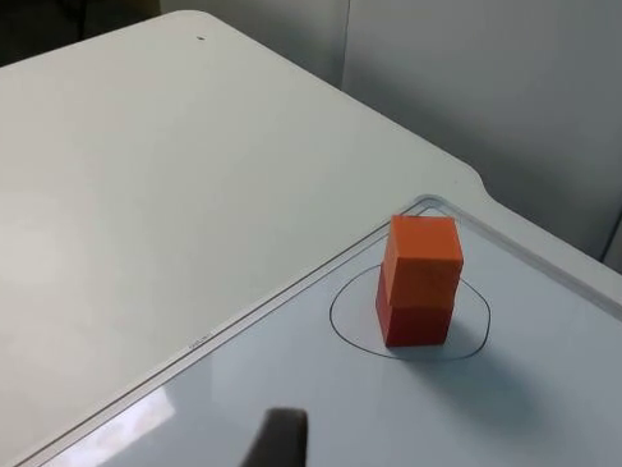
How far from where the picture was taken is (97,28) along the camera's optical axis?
2.50 m

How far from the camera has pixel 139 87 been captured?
0.92 m

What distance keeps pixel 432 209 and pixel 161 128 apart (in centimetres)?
31.0

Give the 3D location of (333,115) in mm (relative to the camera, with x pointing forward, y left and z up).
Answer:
(906, -27, 136)

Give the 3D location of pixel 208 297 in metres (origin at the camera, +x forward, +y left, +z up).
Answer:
(0.661, 0.087, -0.055)

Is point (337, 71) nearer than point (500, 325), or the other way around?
point (500, 325)

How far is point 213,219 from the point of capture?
74.2cm

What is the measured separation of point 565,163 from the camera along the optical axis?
80.2 cm

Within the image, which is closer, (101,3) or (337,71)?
(337,71)

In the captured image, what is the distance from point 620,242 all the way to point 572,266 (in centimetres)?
9.4

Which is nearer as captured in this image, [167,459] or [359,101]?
[167,459]

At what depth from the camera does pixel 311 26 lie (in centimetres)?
100.6

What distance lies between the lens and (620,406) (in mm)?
598

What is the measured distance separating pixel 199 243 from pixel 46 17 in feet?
7.81

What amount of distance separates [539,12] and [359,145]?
0.741ft

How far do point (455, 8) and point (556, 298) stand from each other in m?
0.33

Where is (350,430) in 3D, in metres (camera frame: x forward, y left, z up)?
(0.560, -0.029, -0.143)

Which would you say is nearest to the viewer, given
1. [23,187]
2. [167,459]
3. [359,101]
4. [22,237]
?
[167,459]

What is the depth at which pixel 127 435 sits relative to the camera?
54.6 cm

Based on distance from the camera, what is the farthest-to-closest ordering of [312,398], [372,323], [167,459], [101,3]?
[101,3]
[372,323]
[312,398]
[167,459]

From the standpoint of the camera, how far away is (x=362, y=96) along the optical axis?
990mm

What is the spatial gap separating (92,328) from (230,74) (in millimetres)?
438

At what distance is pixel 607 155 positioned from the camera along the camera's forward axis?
0.76m
